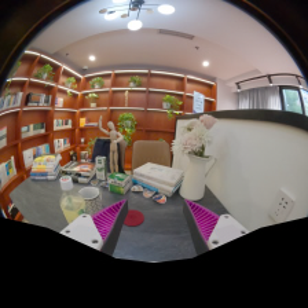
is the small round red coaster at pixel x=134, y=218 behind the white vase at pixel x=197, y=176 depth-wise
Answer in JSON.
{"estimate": false}
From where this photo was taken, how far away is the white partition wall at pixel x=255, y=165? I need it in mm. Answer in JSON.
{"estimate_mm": 297}
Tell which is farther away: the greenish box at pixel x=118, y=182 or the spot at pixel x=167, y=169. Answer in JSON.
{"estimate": "spot at pixel x=167, y=169"}
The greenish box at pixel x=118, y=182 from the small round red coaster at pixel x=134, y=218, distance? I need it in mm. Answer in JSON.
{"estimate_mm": 185}
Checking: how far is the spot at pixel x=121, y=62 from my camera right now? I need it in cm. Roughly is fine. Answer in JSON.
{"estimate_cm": 192}
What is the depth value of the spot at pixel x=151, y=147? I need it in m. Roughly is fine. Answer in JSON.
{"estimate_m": 1.25}
